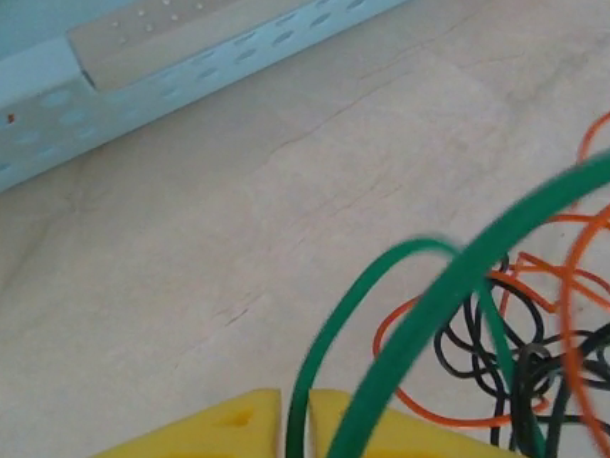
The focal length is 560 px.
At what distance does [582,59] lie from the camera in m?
0.224

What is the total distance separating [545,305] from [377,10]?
126 mm

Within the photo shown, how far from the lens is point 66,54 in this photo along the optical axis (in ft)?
0.392

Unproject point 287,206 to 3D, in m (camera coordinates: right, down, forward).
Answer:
(-0.006, -0.008, 0.206)

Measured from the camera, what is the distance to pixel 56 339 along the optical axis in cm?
19.3

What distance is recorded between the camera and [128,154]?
0.669 feet

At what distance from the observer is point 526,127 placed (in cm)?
21.8

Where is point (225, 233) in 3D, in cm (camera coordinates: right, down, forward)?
(-2.9, 0.2, 20.3)

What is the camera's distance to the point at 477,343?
0.203 meters

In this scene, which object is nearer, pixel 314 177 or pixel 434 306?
pixel 434 306

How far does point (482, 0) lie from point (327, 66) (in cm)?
7.0

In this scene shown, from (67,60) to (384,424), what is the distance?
0.099 m

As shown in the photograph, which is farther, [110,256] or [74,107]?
[110,256]

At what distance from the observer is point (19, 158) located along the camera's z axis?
0.562 ft

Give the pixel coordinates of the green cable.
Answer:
(477, 251)

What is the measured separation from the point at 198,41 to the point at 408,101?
0.107m

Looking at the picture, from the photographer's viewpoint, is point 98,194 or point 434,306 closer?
point 434,306

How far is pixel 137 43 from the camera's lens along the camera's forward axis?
0.398 feet
